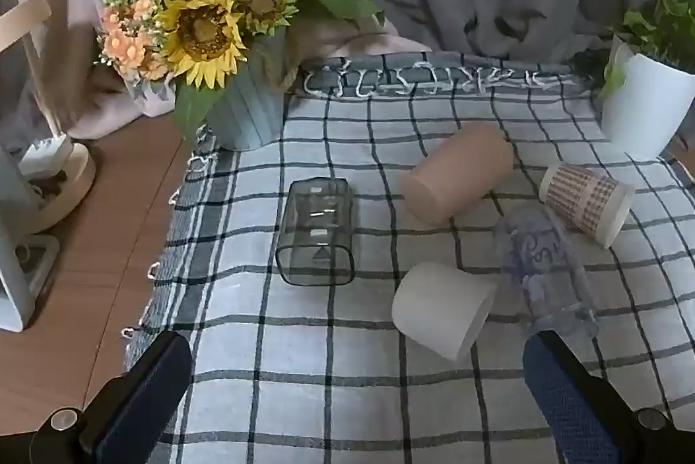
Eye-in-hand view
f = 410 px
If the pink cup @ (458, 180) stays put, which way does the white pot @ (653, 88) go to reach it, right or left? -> left
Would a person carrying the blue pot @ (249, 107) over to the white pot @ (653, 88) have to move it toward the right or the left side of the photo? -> right
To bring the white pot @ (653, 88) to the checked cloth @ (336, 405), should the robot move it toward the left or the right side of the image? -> left
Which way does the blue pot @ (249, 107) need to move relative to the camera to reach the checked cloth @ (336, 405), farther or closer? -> closer
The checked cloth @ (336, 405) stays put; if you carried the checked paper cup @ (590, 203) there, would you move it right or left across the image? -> left
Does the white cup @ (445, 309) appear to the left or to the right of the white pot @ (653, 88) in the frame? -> left
